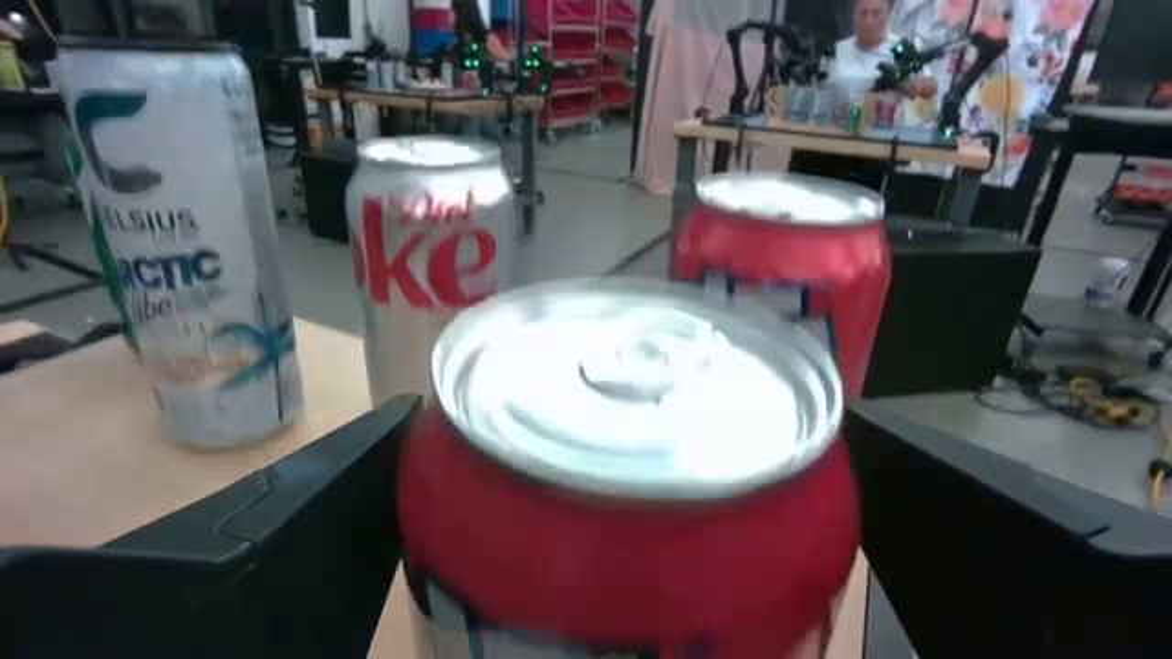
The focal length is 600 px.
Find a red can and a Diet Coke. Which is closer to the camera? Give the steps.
Red can: pixel (782, 237), depth ≈ 15.6 cm
Diet Coke: pixel (429, 191), depth ≈ 20.7 cm
Depths: 15.6 < 20.7
Answer: red can
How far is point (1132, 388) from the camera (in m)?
2.22
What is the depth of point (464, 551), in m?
0.07
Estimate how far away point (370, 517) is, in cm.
8.3
